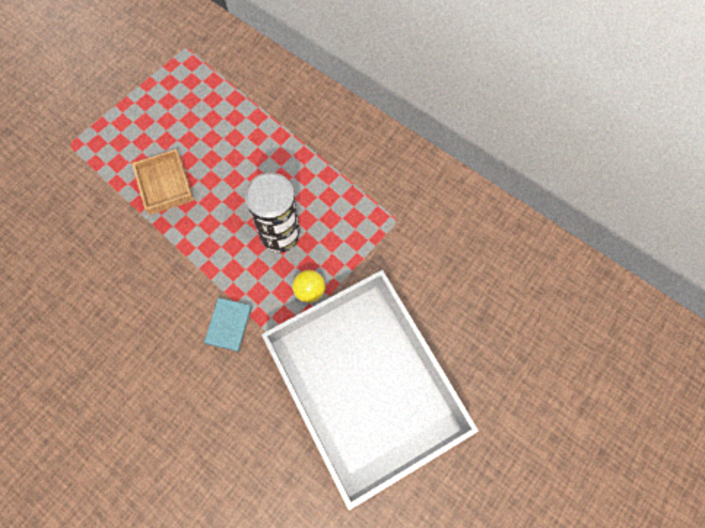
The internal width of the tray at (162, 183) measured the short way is 5.6 centimetres.
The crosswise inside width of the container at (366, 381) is 14.8 centimetres.
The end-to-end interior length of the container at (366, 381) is 19.3 centimetres.
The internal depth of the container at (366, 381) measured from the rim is 5.4 centimetres.
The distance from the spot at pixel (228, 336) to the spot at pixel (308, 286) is 11.4 centimetres.
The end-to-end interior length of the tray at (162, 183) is 6.7 centimetres.
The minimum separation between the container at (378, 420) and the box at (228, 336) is 3.0 centimetres.
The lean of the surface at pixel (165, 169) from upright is 88°.
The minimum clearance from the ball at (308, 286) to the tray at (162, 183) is 17.8 centimetres.
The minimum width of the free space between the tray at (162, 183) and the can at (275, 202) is 9.9 centimetres.
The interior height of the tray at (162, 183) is 1.6 centimetres.
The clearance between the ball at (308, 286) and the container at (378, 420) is 1.3 centimetres.
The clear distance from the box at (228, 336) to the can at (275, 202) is 7.5 centimetres.
